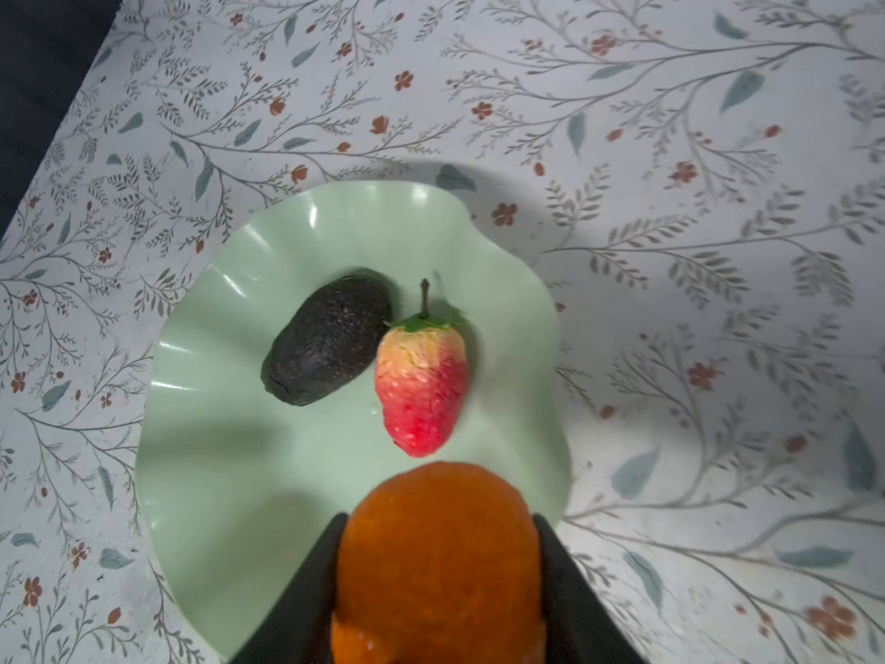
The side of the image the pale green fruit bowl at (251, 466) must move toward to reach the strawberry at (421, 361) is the right.
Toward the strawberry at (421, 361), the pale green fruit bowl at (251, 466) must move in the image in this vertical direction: up.
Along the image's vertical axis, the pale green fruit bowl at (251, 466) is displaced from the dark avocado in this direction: down.
